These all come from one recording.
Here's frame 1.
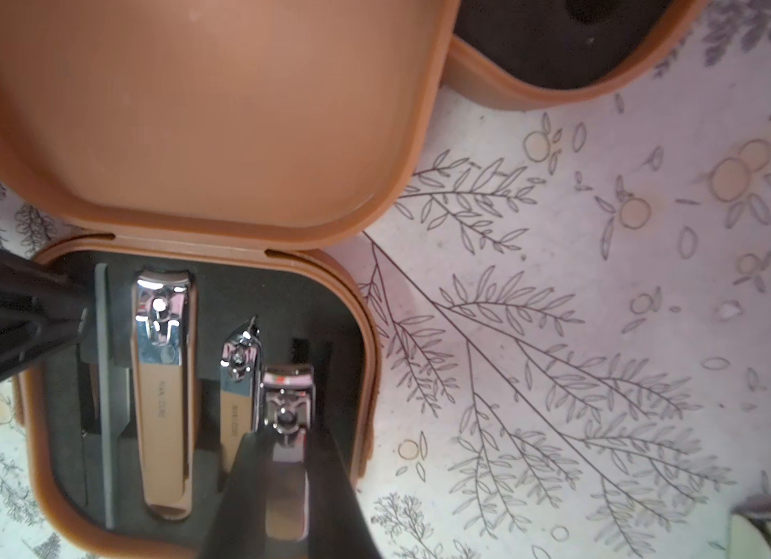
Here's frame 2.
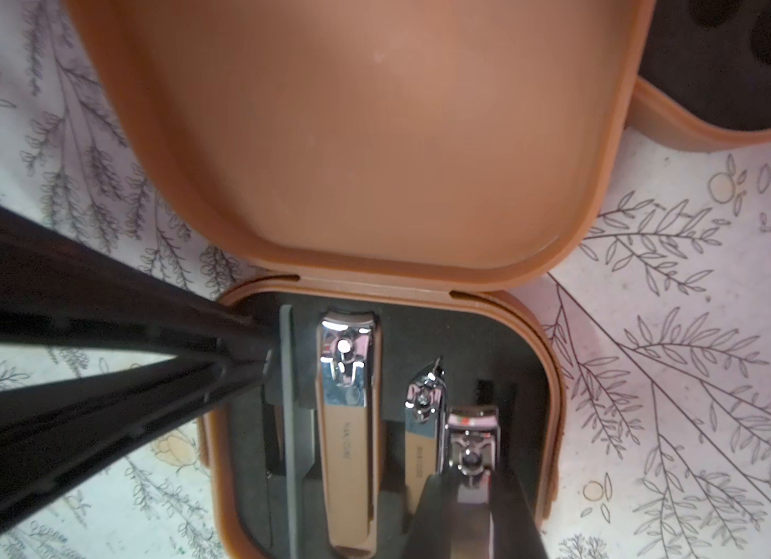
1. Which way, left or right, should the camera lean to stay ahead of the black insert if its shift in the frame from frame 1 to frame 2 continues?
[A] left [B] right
[B] right
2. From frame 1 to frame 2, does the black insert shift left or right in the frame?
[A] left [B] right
[B] right
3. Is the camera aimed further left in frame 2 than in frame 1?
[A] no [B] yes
[B] yes
